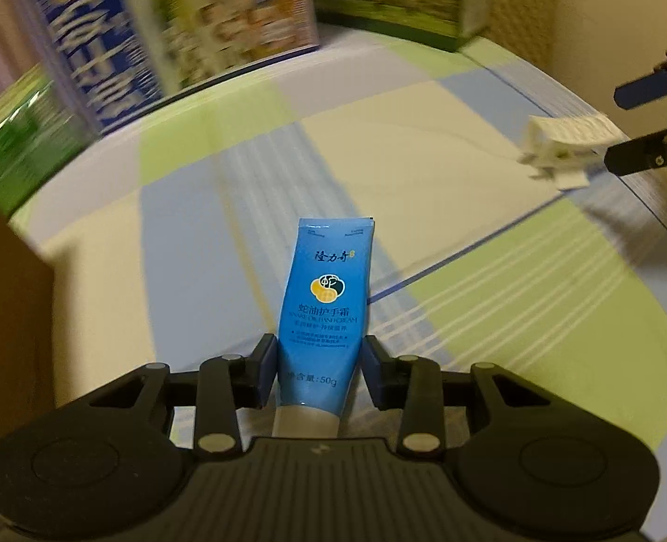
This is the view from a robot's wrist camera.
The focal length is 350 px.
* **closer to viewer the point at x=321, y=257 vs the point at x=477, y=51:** the point at x=321, y=257
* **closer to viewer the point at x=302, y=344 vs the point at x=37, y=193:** the point at x=302, y=344
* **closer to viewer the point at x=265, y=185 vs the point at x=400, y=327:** the point at x=400, y=327
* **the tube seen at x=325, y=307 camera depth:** 16.5 cm
